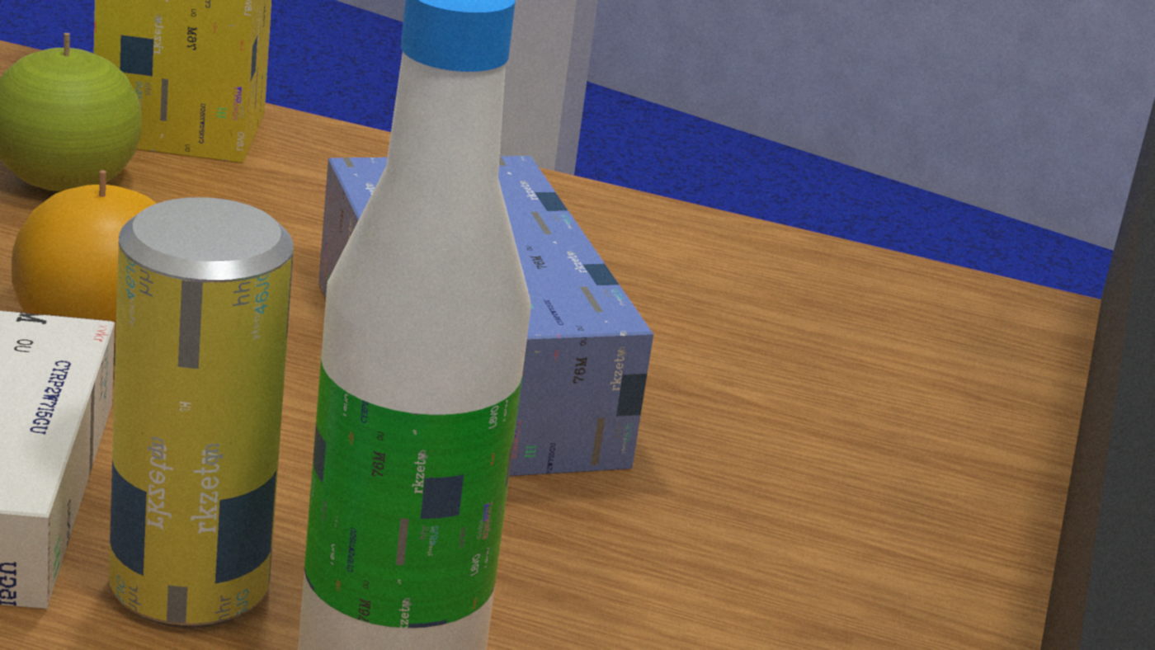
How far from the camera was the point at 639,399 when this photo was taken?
80.8 cm

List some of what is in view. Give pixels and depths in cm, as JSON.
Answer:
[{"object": "bottle", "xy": [421, 361], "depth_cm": 60.4}]

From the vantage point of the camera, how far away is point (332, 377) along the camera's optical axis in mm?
622

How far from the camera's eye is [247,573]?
0.696 meters

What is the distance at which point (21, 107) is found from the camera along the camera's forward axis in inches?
36.95

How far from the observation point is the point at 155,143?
3.359ft

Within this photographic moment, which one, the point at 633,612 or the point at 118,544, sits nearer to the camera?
the point at 118,544

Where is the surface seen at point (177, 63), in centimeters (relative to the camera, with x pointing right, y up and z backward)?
(-18.7, 12.3, -100.5)

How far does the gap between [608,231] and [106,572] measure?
0.362 metres

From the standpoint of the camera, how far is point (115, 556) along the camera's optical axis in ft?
2.285

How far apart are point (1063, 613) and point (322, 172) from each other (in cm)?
48.9

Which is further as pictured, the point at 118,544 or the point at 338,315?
the point at 118,544

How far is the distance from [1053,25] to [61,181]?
2.568 metres

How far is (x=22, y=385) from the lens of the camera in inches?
29.52

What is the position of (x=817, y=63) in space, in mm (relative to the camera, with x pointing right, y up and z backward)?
(395, 429, -3519)

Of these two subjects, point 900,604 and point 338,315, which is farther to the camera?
point 900,604

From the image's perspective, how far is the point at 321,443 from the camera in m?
0.637

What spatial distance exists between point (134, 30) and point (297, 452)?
0.941 ft
